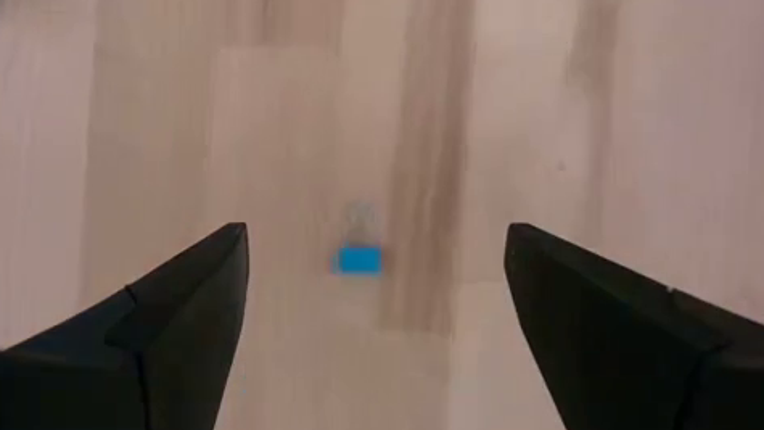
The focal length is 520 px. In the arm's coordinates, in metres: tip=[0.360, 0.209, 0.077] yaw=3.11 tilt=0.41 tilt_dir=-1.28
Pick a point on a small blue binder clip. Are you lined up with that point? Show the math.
Small blue binder clip: at (357, 258)
Where the gripper would land: (385, 209)
Error right in the picture ≈ -0.010 m
Error up in the picture ≈ -0.017 m
Picture right, in the arm's axes = (cos(yaw), sin(yaw)) = (cos(3.11), sin(3.11)) = (-1.000, 0.032)
Picture up, in the arm's axes = (-sin(yaw), cos(yaw)) = (-0.032, -1.000)
Move = error right × picture right + error up × picture up = -0.010 × (-1.000, 0.032) + (-0.017) × (-0.032, -1.000) = (0.011, 0.017) m
New position = tip + move = (0.360, 0.209) + (0.011, 0.017) = (0.371, 0.226) m
Distance to move = √(0.011² + 0.017²) = 0.02025 m
Lined up (within 0.02 m)? 0.02025 ≥ 0.02, so no
